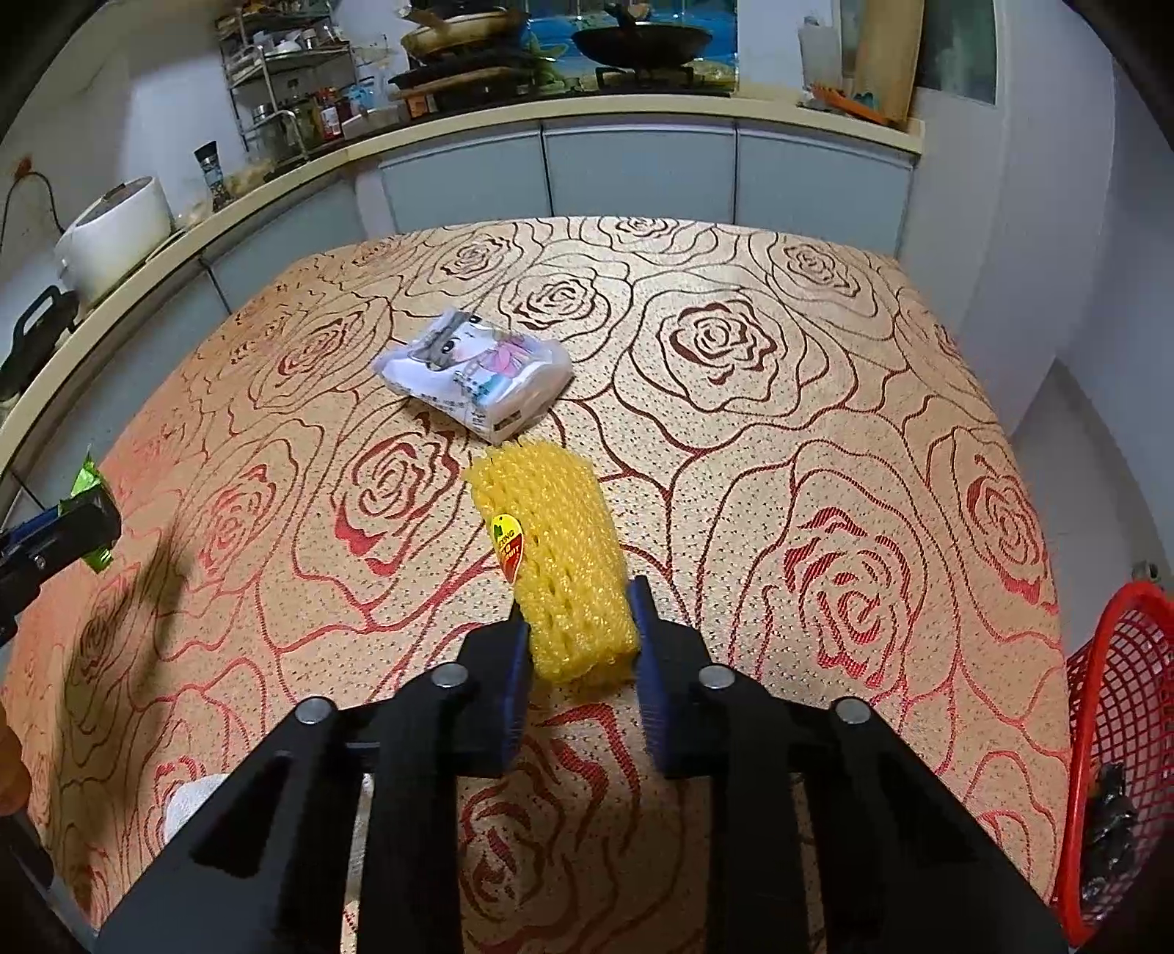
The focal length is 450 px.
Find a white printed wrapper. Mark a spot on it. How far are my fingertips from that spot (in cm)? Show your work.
Where the fingertips would meet: pixel (586, 606), depth ≈ 12.9 cm
White printed wrapper: pixel (472, 373), depth ≈ 16.2 cm
Ahead = object depth - fingertip depth = 16.2 - 12.9 = 3.3 cm
Right of the fingertips ≈ -4.2 cm
Down from the fingertips ≈ -7.7 cm
Total distance = sqrt(ahead^2 + right^2 + down^2) = sqrt(3.3^2 + (-4.2)^2 + (-7.7)^2) = 9.4 cm
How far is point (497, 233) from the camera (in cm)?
34.6
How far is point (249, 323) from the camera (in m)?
0.327
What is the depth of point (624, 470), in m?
0.166
